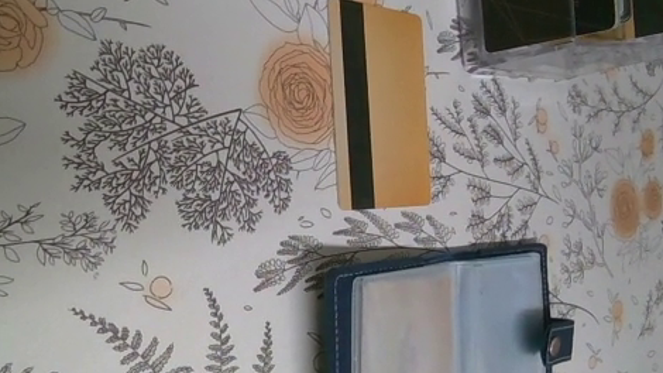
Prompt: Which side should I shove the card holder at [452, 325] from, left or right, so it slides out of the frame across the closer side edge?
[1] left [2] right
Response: [1] left

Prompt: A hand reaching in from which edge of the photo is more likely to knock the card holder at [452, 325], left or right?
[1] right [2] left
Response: [1] right

